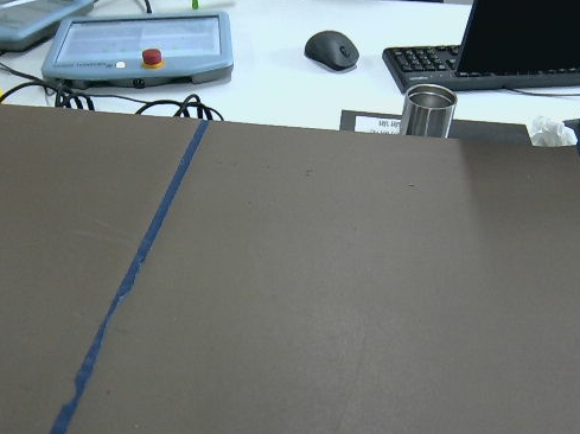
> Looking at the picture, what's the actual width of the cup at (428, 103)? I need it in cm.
approximately 5.2 cm
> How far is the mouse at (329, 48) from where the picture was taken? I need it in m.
approximately 0.907 m
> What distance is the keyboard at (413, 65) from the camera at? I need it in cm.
approximately 88.1 cm
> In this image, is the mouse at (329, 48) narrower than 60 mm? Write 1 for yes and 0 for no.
0
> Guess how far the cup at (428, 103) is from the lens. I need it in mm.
approximately 616 mm
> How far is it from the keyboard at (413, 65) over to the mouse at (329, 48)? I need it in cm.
approximately 14.1 cm
